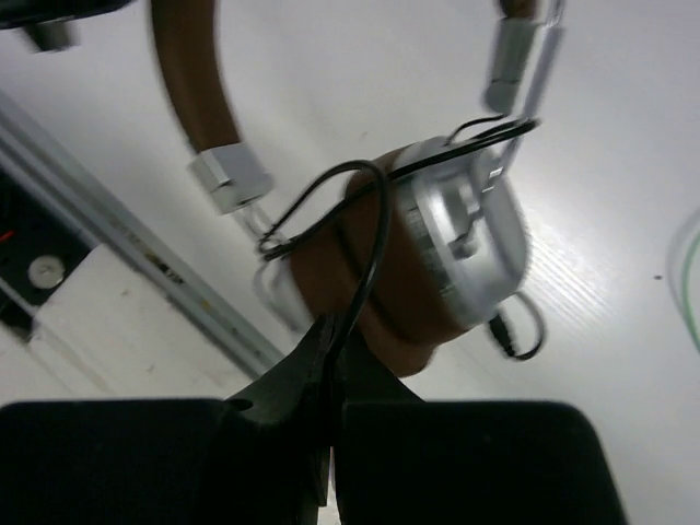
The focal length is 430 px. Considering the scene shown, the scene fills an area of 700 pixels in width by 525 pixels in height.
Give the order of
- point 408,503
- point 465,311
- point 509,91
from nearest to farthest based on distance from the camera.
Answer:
1. point 408,503
2. point 509,91
3. point 465,311

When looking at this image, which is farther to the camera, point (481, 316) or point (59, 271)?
point (59, 271)

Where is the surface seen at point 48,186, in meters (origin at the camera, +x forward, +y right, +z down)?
(0.380, -0.270, -0.070)

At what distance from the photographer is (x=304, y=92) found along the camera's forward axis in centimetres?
37.6

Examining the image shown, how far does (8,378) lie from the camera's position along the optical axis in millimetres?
376

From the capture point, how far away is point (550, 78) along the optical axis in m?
0.369

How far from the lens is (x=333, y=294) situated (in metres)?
0.160

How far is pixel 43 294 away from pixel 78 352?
0.195ft

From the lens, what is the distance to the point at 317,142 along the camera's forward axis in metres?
0.375

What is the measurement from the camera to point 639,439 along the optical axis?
1.177 ft

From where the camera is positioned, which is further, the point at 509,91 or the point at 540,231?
the point at 540,231

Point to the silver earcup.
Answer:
(465, 246)

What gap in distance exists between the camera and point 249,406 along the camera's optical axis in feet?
0.234

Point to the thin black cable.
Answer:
(378, 243)

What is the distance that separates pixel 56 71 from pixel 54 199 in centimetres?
11.5

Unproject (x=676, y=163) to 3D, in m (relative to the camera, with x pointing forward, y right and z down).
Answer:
(0.364, 0.276, -0.087)

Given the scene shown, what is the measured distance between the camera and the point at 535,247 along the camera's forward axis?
0.367m

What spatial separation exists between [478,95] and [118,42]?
0.322m

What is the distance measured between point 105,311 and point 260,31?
281 mm
